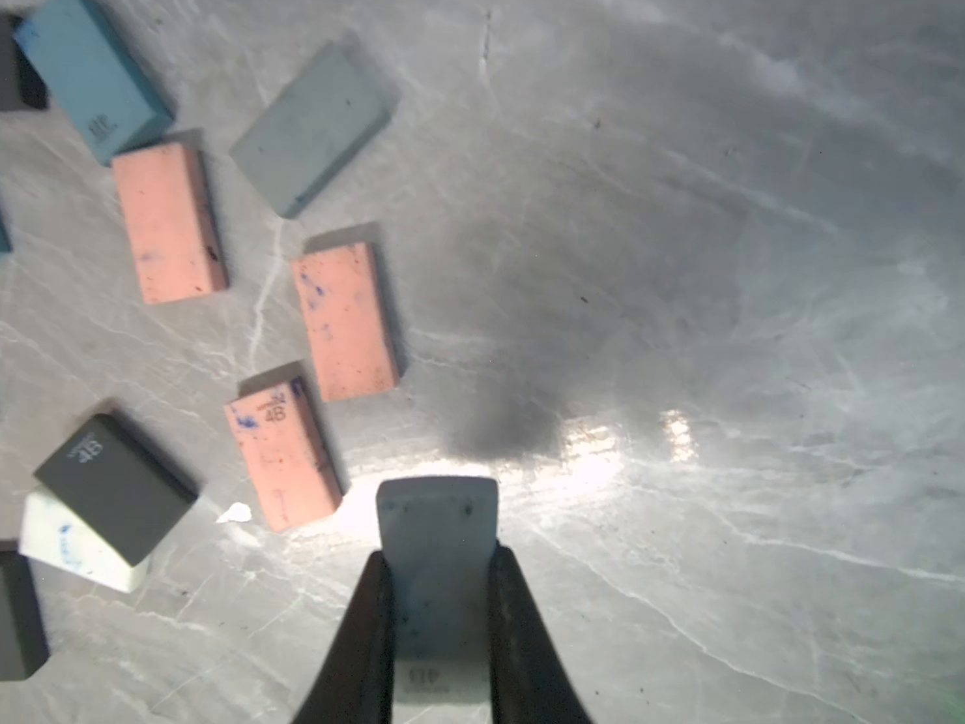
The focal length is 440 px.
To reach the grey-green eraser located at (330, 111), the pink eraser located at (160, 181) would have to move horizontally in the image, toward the right.
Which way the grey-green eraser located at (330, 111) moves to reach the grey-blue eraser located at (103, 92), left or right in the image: left.
